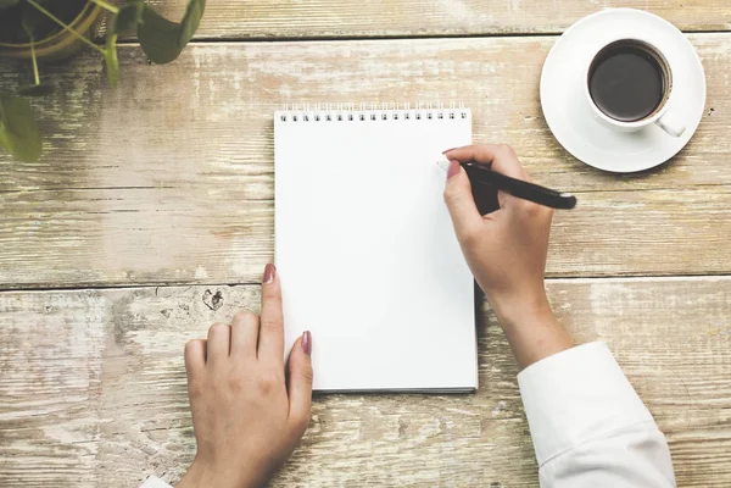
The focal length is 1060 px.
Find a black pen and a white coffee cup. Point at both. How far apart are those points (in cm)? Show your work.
Black pen: at (519, 187), depth: about 76.8 cm
White coffee cup: at (662, 107), depth: about 79.8 cm
Difference in the image plane: about 12.8 cm
Depth difference = 79.8 - 76.8 = 3.0 cm
Total distance = sqrt(difference in the image plane^2 + depth difference^2) = sqrt(12.8^2 + 3.0^2) = 13.1 cm
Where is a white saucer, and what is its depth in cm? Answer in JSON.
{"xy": [579, 110], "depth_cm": 82.3}
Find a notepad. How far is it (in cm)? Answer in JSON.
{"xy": [374, 248], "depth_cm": 82.5}
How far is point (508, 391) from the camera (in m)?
0.822
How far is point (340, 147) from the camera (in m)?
0.831
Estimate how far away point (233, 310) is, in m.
0.834
